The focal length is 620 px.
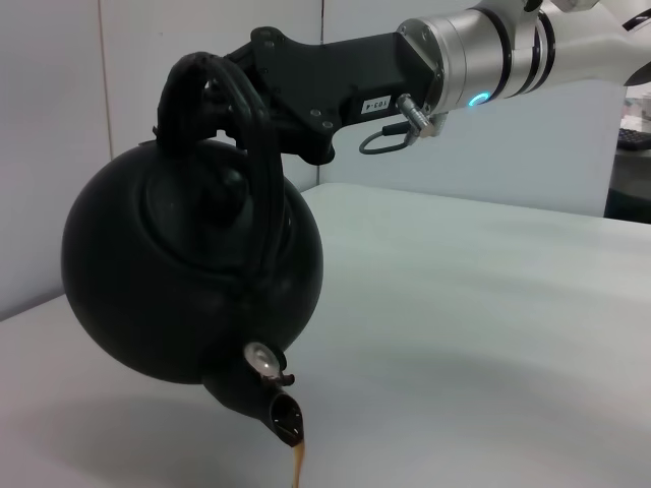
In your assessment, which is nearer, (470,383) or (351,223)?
(470,383)

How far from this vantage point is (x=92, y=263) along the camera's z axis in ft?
0.86

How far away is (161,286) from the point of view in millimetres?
255

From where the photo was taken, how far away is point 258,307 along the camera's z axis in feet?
0.87

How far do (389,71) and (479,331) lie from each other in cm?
22.9

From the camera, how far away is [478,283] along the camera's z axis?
22.16 inches

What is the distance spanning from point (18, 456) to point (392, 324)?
0.27m

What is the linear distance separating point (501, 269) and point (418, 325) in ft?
0.52

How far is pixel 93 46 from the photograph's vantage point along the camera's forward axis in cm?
52.4

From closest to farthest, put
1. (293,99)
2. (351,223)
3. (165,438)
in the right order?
(293,99)
(165,438)
(351,223)

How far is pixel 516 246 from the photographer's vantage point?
66.1 cm

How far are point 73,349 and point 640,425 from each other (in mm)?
367

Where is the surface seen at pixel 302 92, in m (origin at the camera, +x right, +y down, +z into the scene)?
(-0.008, -0.077, 0.309)

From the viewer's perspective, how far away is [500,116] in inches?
31.16

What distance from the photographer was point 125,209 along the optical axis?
260 millimetres

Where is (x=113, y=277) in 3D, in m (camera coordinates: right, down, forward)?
(-0.085, 0.013, 0.258)

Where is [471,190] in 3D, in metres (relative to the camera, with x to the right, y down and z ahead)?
(0.207, -0.076, 0.841)

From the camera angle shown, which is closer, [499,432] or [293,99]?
[293,99]

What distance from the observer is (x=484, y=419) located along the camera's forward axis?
365 mm

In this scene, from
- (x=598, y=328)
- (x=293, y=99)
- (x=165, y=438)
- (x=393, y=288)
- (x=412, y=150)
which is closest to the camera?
(x=293, y=99)

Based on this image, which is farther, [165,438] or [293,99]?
[165,438]

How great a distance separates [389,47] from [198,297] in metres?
0.17

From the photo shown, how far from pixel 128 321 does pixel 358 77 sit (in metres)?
0.17
